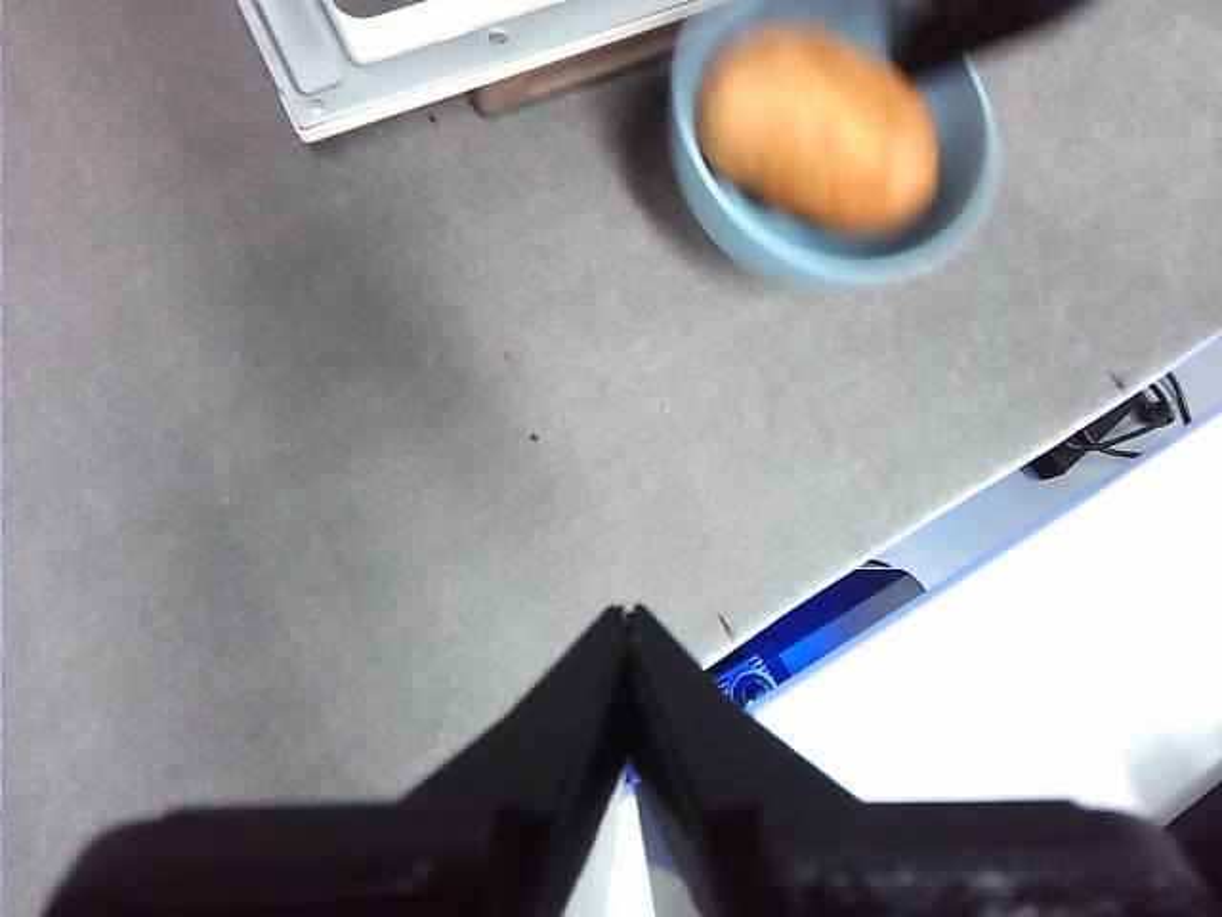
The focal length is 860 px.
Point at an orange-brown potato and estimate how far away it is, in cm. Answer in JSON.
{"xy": [808, 119], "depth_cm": 31.3}
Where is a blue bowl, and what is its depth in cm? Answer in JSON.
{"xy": [774, 243], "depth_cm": 32.7}
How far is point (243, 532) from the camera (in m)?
0.330
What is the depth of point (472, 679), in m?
0.331
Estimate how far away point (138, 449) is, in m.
0.330
